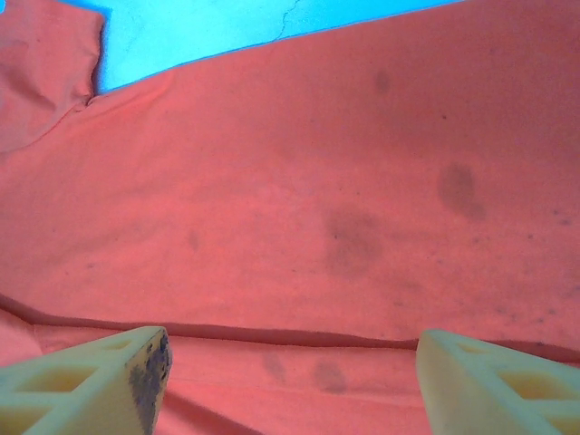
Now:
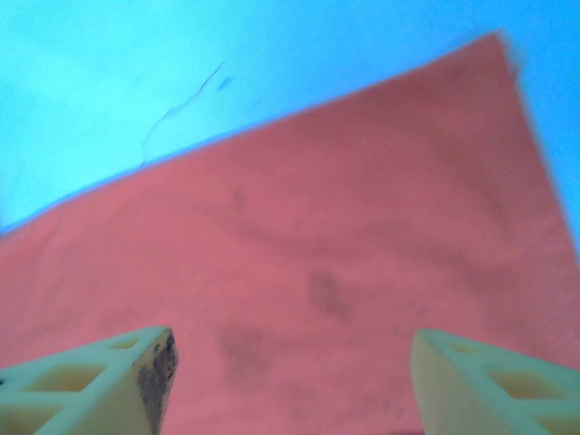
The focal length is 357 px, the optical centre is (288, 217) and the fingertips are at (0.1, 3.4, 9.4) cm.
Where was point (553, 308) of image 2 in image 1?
out of view
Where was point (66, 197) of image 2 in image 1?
[185, 61]
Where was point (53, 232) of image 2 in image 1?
[165, 94]
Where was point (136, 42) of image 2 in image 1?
out of view
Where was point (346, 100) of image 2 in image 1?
out of view
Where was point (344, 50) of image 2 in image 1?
out of view
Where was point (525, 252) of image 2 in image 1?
out of view
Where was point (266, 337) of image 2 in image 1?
[379, 226]
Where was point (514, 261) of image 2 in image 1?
out of view
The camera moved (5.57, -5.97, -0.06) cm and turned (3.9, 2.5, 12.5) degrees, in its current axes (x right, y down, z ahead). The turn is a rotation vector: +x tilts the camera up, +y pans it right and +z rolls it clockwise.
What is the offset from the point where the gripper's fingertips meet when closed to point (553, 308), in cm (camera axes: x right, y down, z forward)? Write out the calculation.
Match in image 1: out of view, so can't triangulate
Depth ≈ 15.0 cm
Right of the camera ≈ 11.3 cm
Down from the camera ≈ 3.9 cm
Offset = (right, down, depth) - fingertips = (11.3, 3.9, 15.0) - (0.1, 3.4, 9.4) = (11.2, 0.5, 5.6) cm
Between the fingers? no
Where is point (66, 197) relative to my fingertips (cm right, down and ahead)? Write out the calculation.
Match in image 1: (185, 61)
Lens distortion: small
Without the rotation = (185, 61) rotated by (-3.9, -2.5, -12.5) degrees = (142, 114)
Parallax in y = 114 - 197 = -83 px
Pixels from centre = 114 - 217 = -103 px
Depth = (focal length * move down - pixels from centre * move ahead) / parallax = (357 * (-5.97) - (-103) * (-0.06)) / (-83) = (-2131.29 - 6.18) / (-83) = -2137.47 / (-83) = 25.8 cm
Right of the camera ≈ -16.2 cm
Down from the camera ≈ -1.5 cm
Offset = (right, down, depth) - fingertips = (-16.2, -1.5, 25.8) - (0.1, 3.4, 9.4) = (-16.3, -4.9, 16.4) cm
Between the fingers? no
